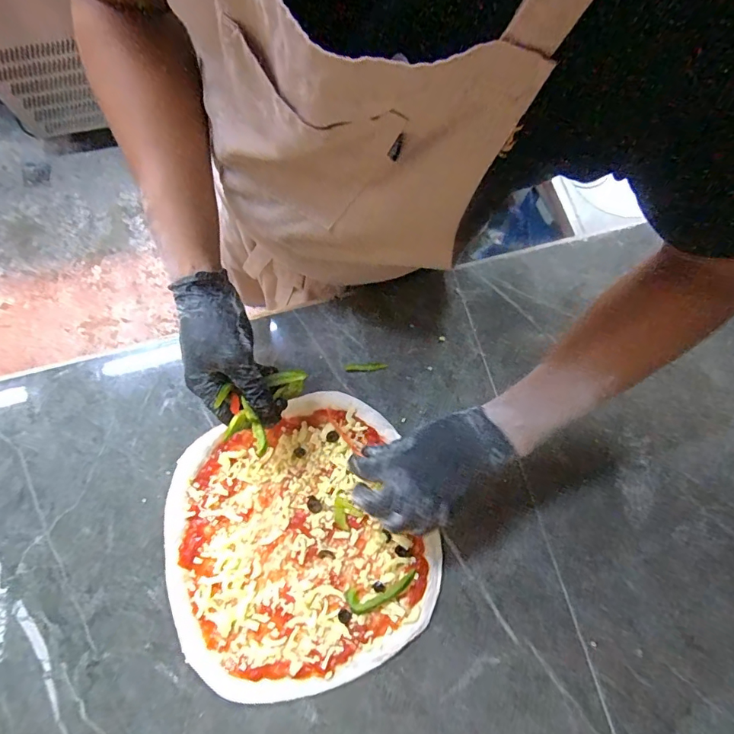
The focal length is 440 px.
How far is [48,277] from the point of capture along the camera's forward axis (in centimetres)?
151.3

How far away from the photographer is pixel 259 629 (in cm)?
45.8

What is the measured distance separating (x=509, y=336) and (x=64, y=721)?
24.32 inches

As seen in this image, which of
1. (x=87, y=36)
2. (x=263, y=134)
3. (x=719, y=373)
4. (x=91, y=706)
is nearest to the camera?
(x=263, y=134)

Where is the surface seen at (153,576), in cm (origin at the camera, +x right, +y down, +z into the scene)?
(-22.7, 22.2, 47.1)

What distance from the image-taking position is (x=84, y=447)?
1.646 feet

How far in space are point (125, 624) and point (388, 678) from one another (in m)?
0.28

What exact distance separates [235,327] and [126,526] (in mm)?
270

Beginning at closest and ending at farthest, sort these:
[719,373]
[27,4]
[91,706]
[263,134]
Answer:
1. [263,134]
2. [91,706]
3. [719,373]
4. [27,4]

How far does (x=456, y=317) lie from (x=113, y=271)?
1.41 metres

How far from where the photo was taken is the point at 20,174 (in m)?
1.57

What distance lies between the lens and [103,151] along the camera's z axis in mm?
1590

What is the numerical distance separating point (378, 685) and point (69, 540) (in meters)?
0.36

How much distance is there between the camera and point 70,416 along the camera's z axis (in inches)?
20.03

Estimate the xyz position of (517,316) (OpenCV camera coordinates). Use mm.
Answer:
(187, -63, 553)

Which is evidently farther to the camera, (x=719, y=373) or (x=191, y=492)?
(x=719, y=373)

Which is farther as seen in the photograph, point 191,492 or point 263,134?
point 191,492

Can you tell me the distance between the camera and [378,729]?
44.4cm

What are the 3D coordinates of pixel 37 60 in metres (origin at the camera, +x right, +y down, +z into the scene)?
(-0.950, -0.884, 1.281)

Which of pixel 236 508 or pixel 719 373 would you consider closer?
pixel 236 508

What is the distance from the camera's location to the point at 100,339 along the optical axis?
147.8 cm

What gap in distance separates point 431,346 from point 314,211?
23.3 cm

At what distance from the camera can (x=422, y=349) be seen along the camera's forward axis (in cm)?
54.1
